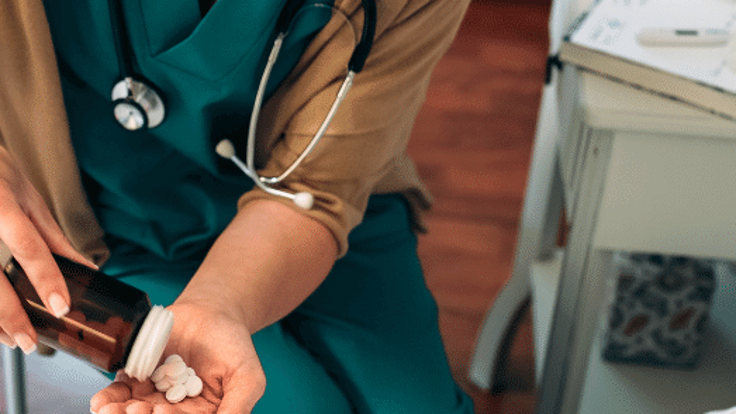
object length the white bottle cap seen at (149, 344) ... 4.2 cm.
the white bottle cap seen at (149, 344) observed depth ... 85.6 cm.
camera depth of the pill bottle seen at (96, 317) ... 86.0 cm.
